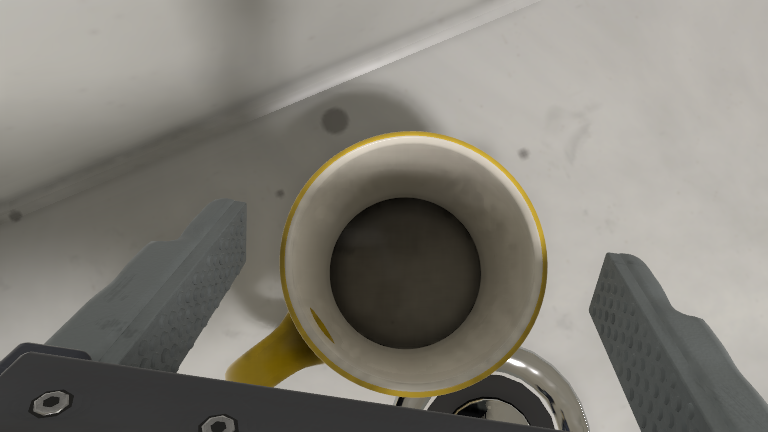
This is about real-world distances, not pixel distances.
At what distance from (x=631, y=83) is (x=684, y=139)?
0.037 meters

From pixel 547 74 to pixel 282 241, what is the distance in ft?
0.560

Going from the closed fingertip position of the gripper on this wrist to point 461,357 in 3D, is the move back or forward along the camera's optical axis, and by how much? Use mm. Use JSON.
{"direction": "forward", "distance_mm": 26}

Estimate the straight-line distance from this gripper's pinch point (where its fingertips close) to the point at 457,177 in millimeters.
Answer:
48

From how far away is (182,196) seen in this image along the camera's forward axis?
0.882ft

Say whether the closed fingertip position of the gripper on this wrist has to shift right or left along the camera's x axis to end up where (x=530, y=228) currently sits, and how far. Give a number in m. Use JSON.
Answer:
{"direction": "right", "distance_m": 0.033}

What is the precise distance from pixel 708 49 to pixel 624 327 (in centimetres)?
20.3

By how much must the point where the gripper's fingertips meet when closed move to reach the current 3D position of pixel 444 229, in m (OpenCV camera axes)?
(0.017, -0.006, 0.095)

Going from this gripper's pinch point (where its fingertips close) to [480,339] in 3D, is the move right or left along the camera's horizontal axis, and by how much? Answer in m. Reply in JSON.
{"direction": "right", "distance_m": 0.023}

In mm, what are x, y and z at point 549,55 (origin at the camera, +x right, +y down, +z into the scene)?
(81, -78, 277)

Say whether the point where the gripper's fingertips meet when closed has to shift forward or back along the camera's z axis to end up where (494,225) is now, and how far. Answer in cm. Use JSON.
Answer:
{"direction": "forward", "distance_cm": 4.6}

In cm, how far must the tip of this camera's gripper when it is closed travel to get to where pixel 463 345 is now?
6.1

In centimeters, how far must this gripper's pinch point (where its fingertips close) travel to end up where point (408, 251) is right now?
9.4

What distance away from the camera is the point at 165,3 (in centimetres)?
18.6

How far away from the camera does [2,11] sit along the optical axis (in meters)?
0.162

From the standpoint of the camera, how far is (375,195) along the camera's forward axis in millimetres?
242

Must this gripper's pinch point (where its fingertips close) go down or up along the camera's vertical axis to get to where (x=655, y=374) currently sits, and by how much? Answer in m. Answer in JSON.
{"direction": "down", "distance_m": 0.022}

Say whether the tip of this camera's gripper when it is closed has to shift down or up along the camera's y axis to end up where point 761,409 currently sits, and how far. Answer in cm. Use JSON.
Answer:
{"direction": "down", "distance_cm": 2.3}

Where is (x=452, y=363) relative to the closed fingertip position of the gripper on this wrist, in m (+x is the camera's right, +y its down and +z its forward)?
(0.012, 0.037, 0.024)

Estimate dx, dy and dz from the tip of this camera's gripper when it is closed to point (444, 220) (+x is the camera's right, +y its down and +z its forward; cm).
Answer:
(1.7, -1.0, 9.6)
